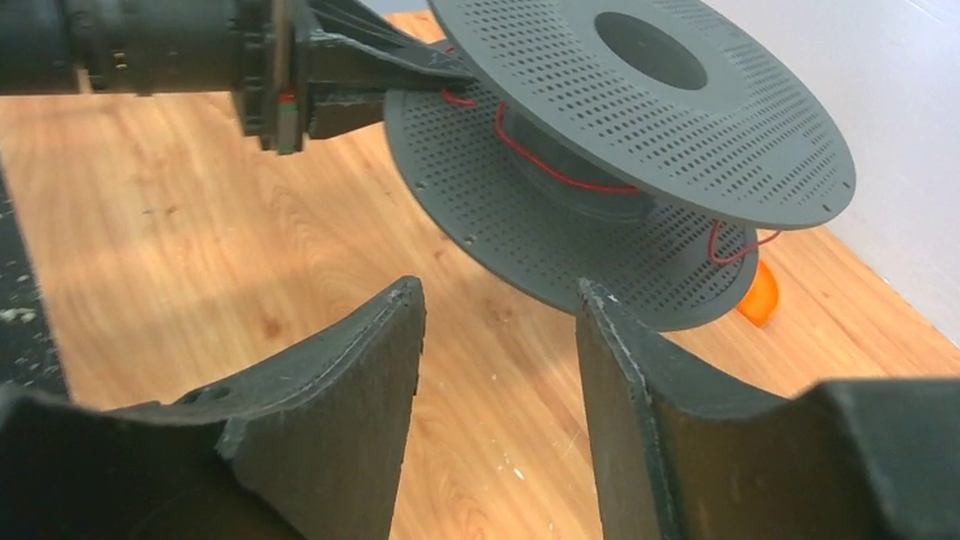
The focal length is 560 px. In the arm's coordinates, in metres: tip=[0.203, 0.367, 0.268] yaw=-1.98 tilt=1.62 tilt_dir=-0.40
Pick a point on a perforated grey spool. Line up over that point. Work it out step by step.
Perforated grey spool: pixel (705, 125)
Going straight down, the gripper lands at: (394, 535)
Error right in the image ~ 0.070 m
Error up in the image ~ 0.076 m
Image right, in the arm's axes = (cos(yaw), sin(yaw)) = (cos(-1.98), sin(-1.98)) = (-0.398, -0.917)
Image up, in the arm's axes = (-sin(yaw), cos(yaw)) = (0.917, -0.398)
Move = error right * image right + error up * image up = 0.070 * (-0.398, -0.917) + 0.076 * (0.917, -0.398) = (0.042, -0.094) m
Target = tip + move = (0.203, 0.367) + (0.042, -0.094) = (0.245, 0.273) m
Length of the move = sqrt(0.042**2 + (-0.094)**2) = 0.103 m
Lined up before moving (within 0.02 m)? 0.103 >= 0.02, so no
